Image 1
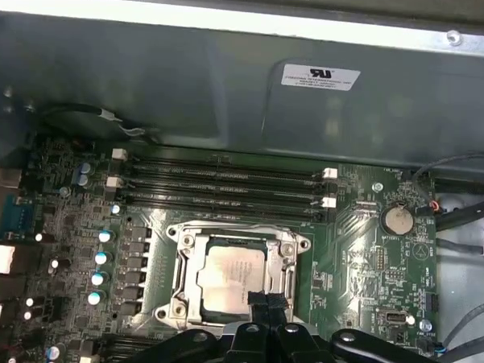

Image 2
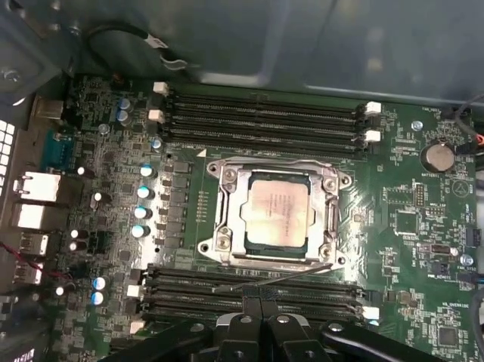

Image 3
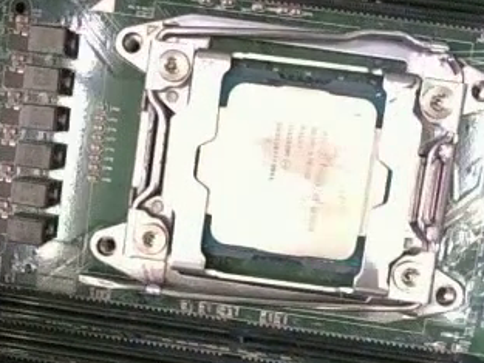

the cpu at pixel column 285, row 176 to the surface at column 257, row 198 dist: 0.9 cm
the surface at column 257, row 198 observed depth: 16.3 cm
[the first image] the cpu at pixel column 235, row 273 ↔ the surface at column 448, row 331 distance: 16.4 cm
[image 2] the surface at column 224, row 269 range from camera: 20.5 cm
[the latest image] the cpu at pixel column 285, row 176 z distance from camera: 16.2 cm
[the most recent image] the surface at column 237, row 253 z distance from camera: 16.6 cm
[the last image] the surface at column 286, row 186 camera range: 16.2 cm
